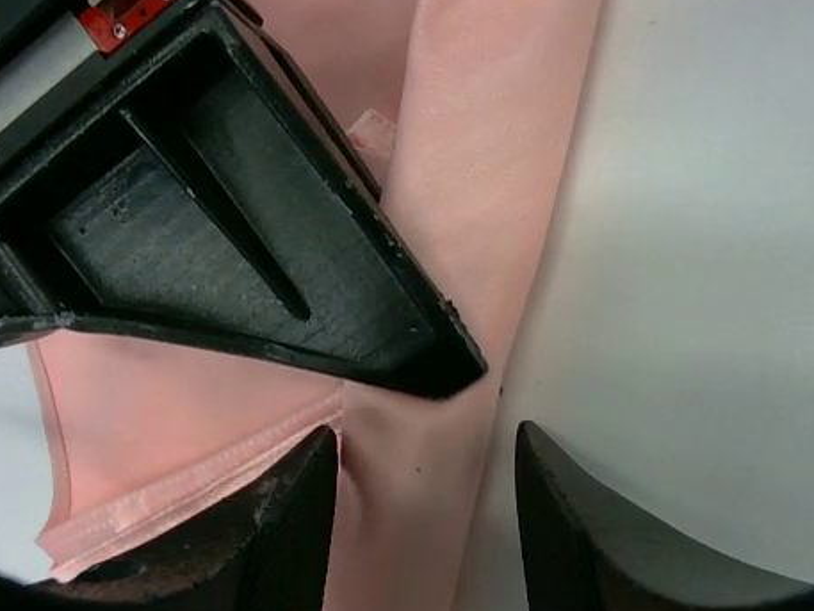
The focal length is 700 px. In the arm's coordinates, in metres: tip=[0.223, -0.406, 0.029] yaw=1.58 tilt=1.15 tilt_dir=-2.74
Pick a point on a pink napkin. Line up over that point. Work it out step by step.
Pink napkin: pixel (451, 27)
Where the gripper would land: (420, 439)
Gap right in the picture ≈ 0.021 m
Gap up in the picture ≈ 0.080 m
Picture right, in the arm's axes = (cos(yaw), sin(yaw)) = (cos(1.58), sin(1.58)) = (-0.009, 1.000)
Picture up, in the arm's axes = (-sin(yaw), cos(yaw)) = (-1.000, -0.009)
Move = gap right × picture right + gap up × picture up = 0.021 × (-0.009, 1.000) + 0.080 × (-1.000, -0.009) = (-0.080, 0.020) m
Target = tip + move = (0.223, -0.406) + (-0.080, 0.020) = (0.143, -0.386) m
Distance to move = √((-0.080)² + 0.020²) = 0.082 m
Lined up already (within 0.02 m)? 0.082 ≥ 0.02, so no
